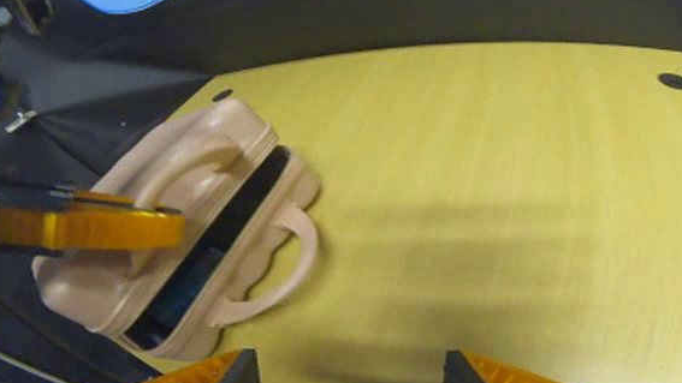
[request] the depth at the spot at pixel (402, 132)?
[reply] 468 mm
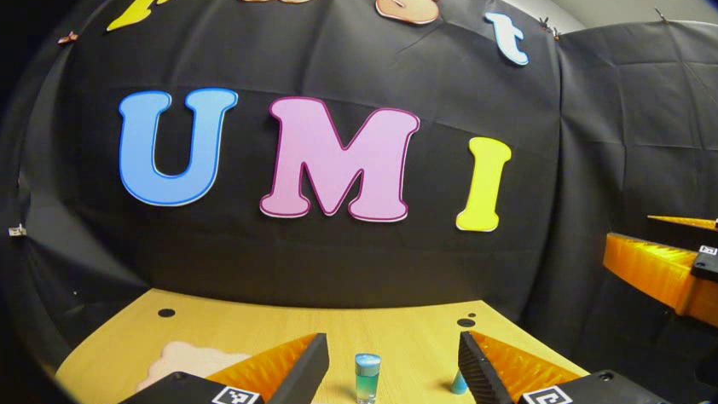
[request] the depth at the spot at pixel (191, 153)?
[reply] 535 mm
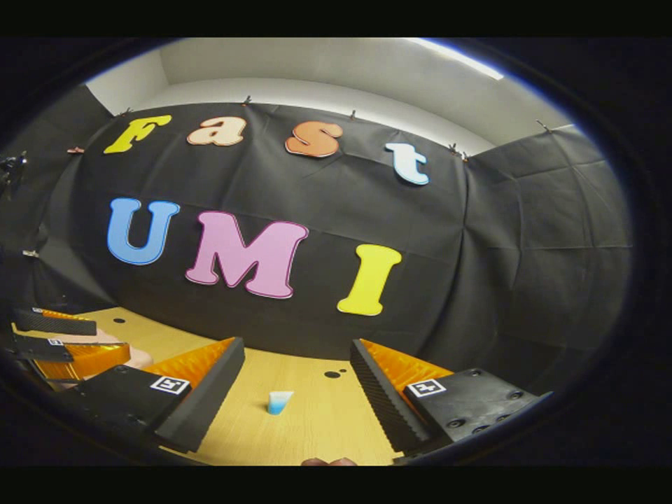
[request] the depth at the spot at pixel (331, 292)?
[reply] 709 mm
